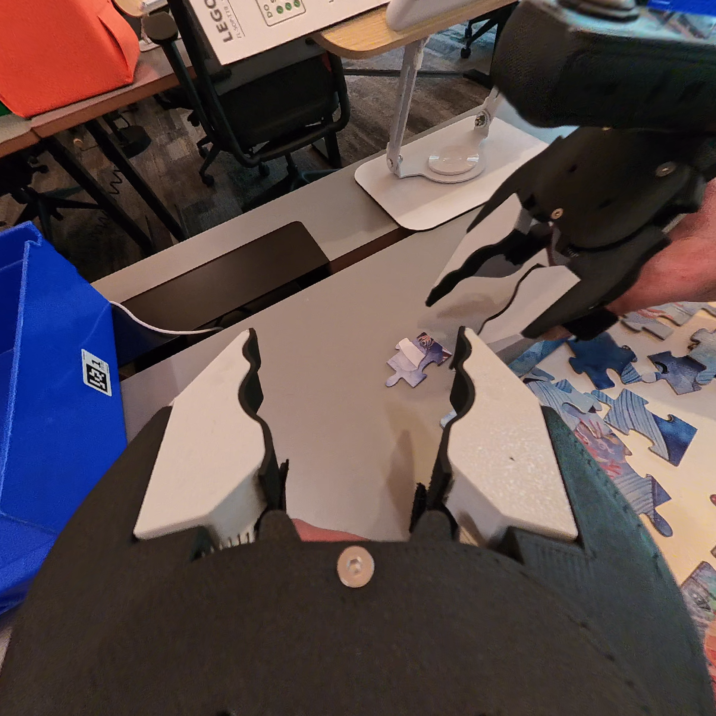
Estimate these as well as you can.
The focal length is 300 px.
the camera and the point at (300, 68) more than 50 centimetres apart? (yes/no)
yes

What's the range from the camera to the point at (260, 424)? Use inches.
3.2

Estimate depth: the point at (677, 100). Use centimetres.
10.4

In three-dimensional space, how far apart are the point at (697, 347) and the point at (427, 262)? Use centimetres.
22.9

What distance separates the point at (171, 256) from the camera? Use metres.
0.389

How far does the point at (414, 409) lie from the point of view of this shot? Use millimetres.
245

